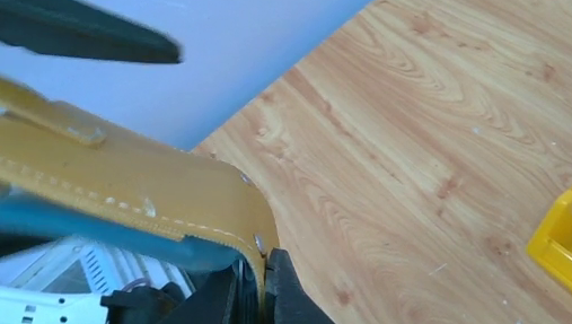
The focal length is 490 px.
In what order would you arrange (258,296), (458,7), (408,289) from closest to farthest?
(258,296) → (408,289) → (458,7)

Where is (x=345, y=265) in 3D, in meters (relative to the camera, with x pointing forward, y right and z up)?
(0.545, 0.068, -0.118)

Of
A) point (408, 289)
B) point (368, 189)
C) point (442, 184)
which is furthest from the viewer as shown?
point (368, 189)

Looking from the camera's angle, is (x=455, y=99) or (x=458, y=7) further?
(x=458, y=7)

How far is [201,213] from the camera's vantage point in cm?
11.6

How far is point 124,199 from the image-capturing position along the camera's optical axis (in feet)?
0.362

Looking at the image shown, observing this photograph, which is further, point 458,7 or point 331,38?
point 331,38

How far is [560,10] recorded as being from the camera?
0.610 m

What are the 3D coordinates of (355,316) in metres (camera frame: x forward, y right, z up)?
(0.509, 0.075, -0.165)

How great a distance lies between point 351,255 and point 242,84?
34.0cm

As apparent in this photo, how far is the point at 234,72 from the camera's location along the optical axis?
73.9cm

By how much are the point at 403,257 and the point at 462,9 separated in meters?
0.363

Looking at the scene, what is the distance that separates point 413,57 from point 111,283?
0.521 meters

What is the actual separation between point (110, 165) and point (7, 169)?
0.076 ft

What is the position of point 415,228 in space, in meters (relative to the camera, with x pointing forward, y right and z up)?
(0.534, 0.143, -0.074)

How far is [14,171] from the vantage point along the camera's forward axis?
0.356 feet

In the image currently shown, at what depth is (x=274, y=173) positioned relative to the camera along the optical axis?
65.6cm

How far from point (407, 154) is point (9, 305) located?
1.470 feet

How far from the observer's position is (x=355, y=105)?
0.662m

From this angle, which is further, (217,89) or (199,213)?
(217,89)

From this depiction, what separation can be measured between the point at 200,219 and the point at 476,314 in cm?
42.7

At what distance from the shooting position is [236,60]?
28.69 inches

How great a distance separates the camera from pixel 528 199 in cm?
50.2
